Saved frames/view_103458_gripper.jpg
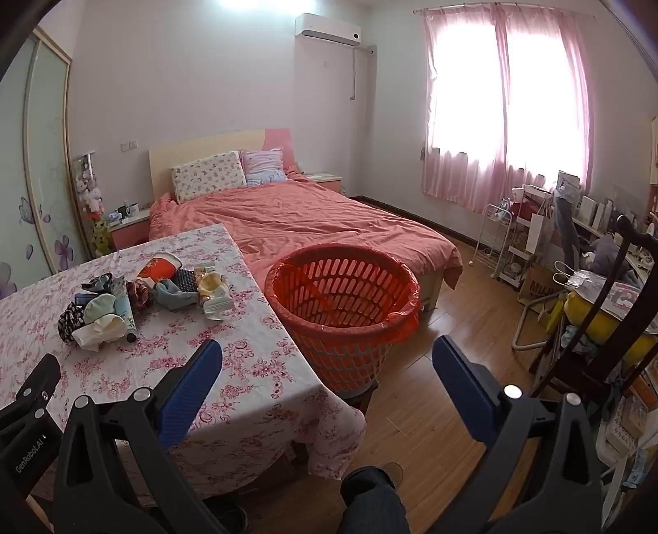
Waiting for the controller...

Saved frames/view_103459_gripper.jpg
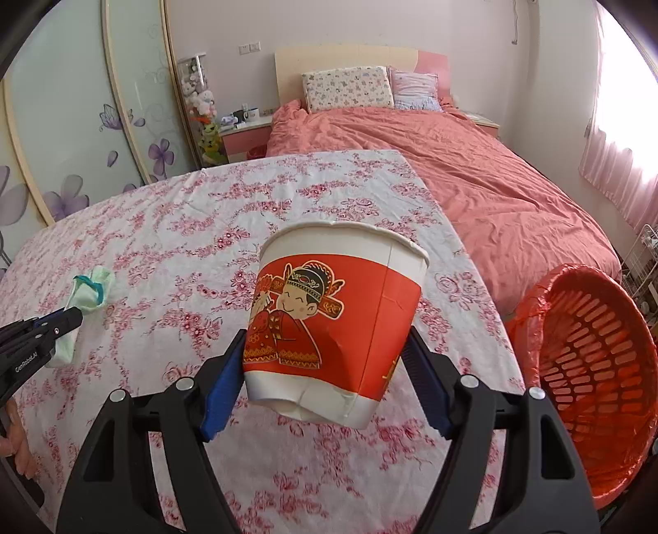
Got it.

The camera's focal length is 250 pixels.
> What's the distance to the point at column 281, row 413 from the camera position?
0.08 meters
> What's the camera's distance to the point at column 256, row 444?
0.11 meters
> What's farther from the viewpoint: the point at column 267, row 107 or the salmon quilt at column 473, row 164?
the point at column 267, row 107
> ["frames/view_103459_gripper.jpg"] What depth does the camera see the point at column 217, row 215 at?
0.26 meters
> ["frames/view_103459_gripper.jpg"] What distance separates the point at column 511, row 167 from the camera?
0.94 meters
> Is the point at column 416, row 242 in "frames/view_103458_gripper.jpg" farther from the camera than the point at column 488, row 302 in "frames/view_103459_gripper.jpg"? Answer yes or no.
yes
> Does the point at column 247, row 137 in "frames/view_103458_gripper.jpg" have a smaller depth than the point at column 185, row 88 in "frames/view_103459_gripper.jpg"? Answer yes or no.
no
